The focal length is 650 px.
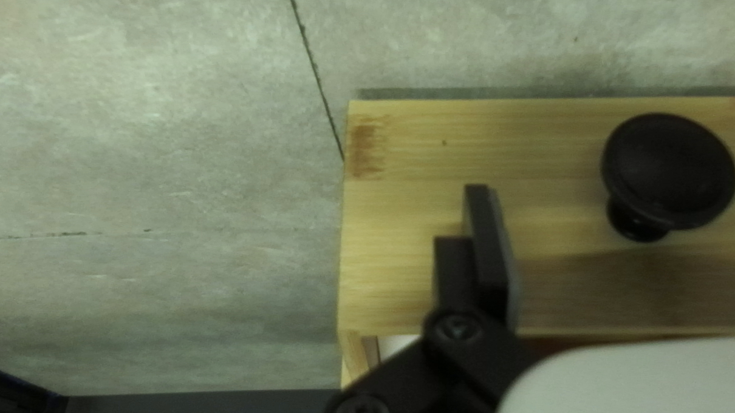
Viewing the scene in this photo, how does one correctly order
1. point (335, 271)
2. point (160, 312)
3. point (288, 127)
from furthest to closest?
point (160, 312), point (335, 271), point (288, 127)

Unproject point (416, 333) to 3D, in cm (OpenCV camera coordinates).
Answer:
(1.2, 3.1, 16.1)

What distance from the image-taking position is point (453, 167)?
181mm

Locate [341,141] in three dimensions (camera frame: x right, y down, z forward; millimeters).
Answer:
(-9, -22, 223)

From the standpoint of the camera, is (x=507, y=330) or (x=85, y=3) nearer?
(x=507, y=330)

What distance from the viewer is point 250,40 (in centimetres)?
18.0

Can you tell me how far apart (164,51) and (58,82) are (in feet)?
0.128

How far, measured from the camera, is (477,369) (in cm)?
9.7

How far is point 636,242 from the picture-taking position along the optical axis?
0.166 metres

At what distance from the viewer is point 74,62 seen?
7.56 inches

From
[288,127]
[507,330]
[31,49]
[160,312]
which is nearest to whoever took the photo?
[507,330]

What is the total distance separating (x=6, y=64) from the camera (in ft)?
0.636

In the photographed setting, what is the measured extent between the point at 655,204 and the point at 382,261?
6.9 centimetres

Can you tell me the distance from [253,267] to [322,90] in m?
0.147

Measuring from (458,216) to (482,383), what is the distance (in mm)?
83

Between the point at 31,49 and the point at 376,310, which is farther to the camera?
the point at 31,49

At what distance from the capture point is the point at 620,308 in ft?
0.520

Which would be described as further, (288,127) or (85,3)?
(288,127)

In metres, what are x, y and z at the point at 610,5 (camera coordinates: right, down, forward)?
(0.063, -0.052, 0.164)

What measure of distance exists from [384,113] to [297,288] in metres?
0.176

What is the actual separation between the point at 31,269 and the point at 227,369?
201mm

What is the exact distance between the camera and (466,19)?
17.0 centimetres

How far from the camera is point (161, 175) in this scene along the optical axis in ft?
0.812
